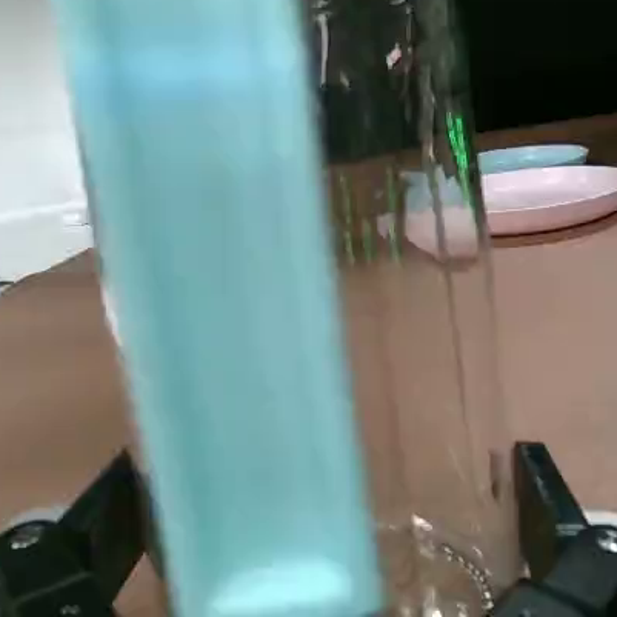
Could you estimate how far the white plate at (566, 208) is from the camera? Approximately 17.5 inches.
For pointing straight at the white plate at (566, 208), is the needed shift up or down in the camera frame? Up.
Which direction and how far sideways to align the fingertips with the white plate at (566, 208)? 5.8 inches right.
